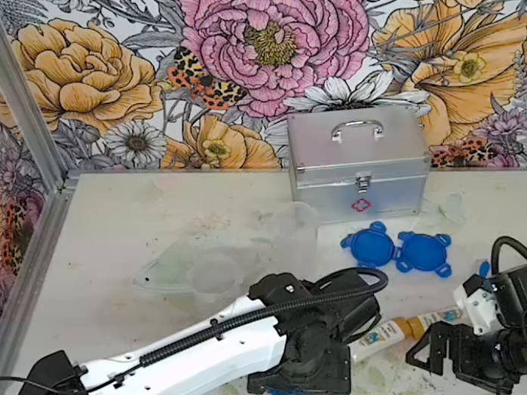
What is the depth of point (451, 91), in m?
1.12
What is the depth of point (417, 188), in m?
1.10
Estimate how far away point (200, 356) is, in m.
0.50
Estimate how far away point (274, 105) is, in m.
1.14
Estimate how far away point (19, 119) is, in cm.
111.6
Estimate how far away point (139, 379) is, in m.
0.47
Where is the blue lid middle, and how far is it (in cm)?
(421, 251), 110.2 cm
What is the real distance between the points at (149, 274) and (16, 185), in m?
0.32
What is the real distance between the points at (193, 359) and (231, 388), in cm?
45.4
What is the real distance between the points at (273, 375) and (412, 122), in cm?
61.3
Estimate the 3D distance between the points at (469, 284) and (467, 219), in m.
0.38
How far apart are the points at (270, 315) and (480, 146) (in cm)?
84.4
